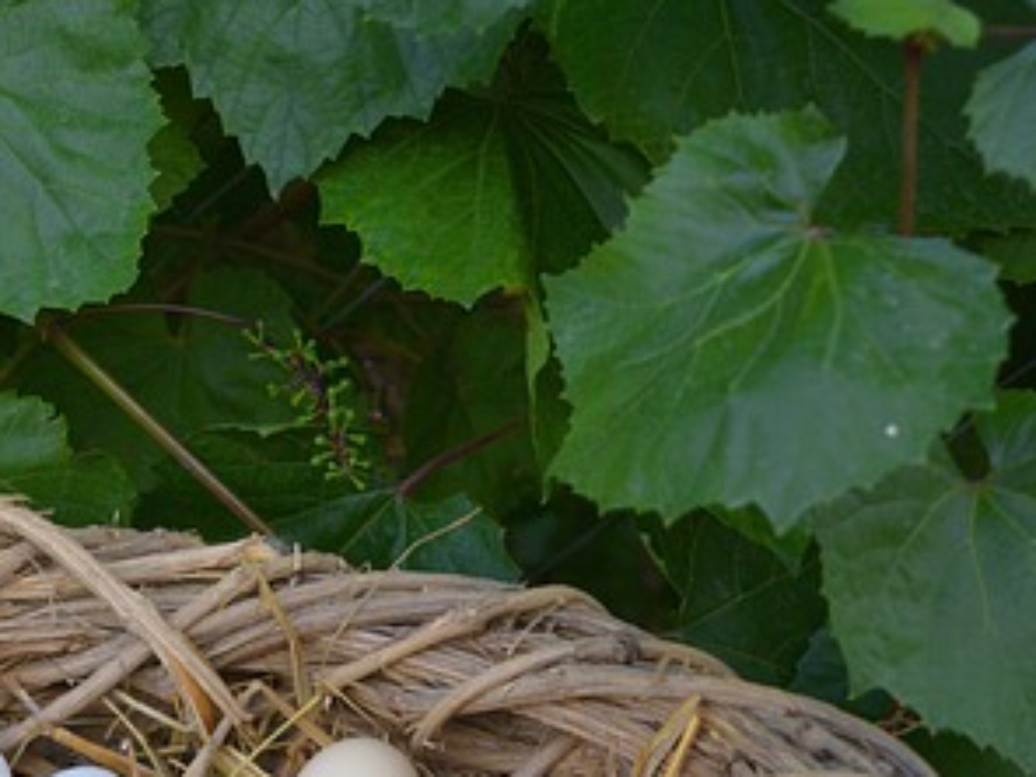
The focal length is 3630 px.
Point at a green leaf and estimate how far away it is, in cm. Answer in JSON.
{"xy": [761, 334], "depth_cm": 101.8}
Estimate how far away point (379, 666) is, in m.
1.134
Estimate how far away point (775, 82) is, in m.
1.140
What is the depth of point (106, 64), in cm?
118.7
